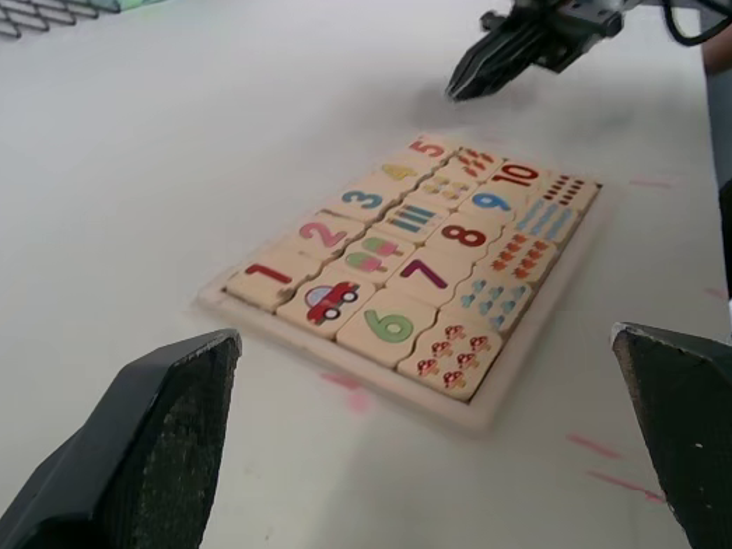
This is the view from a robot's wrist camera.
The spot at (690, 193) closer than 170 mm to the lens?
no

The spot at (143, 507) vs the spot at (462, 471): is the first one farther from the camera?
no

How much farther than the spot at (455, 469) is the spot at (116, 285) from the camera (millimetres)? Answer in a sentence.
The additional distance from the camera to the spot at (116, 285), beyond the spot at (455, 469), is 66 mm.

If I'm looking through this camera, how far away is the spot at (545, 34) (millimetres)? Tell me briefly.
The spot at (545, 34) sits 369 mm from the camera.

